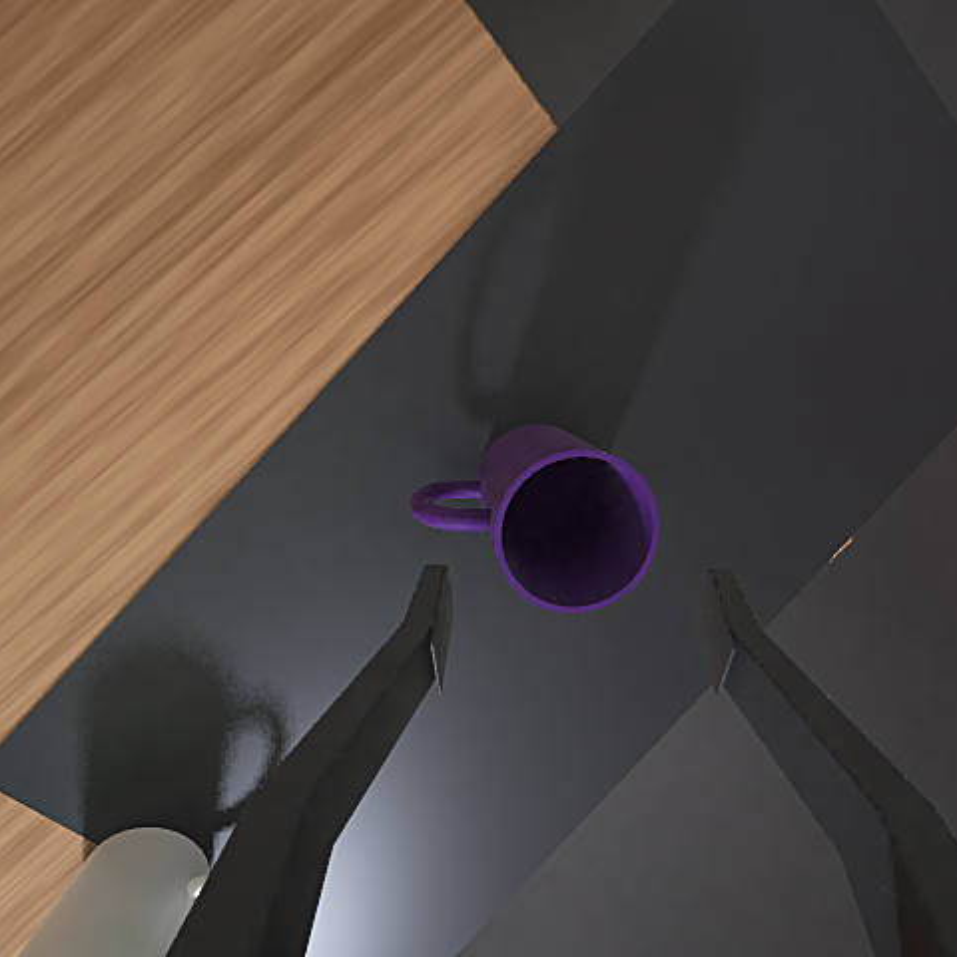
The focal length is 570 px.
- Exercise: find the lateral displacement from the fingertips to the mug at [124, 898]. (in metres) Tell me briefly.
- That's 0.232 meters to the left.
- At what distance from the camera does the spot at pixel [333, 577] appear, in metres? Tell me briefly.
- Looks like 0.339 meters.
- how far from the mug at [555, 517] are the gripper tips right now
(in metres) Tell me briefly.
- Roughly 0.201 meters.
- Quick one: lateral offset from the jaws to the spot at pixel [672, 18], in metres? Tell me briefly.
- From here, 0.060 meters to the right.
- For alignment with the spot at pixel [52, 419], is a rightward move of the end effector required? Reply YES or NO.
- NO
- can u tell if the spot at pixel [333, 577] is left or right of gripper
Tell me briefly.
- Going by the photo, left.
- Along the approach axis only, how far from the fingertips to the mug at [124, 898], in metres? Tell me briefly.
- Estimated 0.005 meters.
